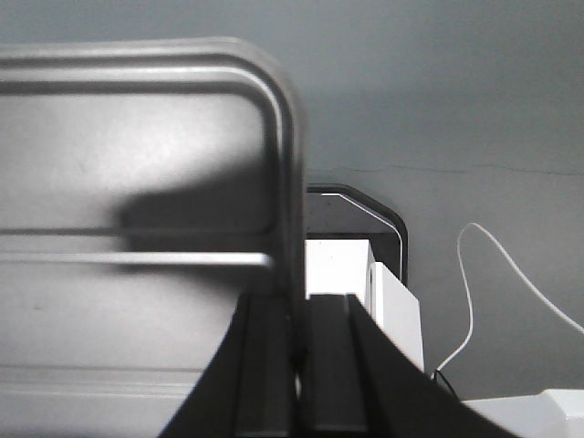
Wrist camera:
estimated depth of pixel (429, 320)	57.6 inches.
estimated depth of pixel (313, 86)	38.6 inches.
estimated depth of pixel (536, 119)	36.5 inches.
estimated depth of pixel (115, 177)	5.1 inches.
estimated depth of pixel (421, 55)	36.0 inches.
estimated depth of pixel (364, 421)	3.1 inches.
